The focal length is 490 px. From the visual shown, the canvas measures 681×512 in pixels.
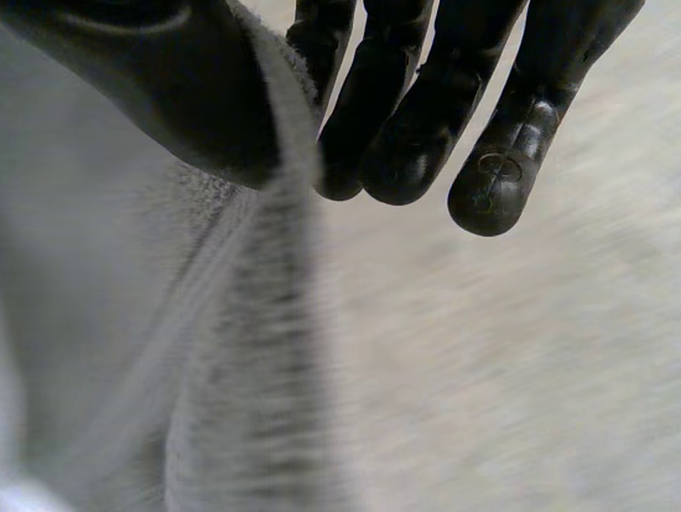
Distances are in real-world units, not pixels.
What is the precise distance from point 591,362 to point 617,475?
0.345ft

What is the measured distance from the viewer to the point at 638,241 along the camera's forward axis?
493 mm

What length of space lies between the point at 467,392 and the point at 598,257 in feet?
0.629

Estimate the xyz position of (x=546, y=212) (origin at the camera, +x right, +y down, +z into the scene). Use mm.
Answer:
(216, -46, 512)

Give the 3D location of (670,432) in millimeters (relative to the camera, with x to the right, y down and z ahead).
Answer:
(311, 166, 466)

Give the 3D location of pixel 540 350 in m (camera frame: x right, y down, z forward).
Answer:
(0.201, 0.095, 0.496)

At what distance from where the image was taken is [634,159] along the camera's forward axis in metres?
0.505

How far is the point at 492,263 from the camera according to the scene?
1.689 ft

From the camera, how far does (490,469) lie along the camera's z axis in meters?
0.485

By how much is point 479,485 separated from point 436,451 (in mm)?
51

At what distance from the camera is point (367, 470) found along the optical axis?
1.634ft

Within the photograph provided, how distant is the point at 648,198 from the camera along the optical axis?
1.632ft

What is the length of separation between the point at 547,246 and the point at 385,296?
0.176 m

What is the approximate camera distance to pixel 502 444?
1.597 feet

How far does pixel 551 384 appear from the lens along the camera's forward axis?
0.490 meters

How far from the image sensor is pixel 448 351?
1.665ft

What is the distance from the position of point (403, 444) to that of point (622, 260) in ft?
0.945

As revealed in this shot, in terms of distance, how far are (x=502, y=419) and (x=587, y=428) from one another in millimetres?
80
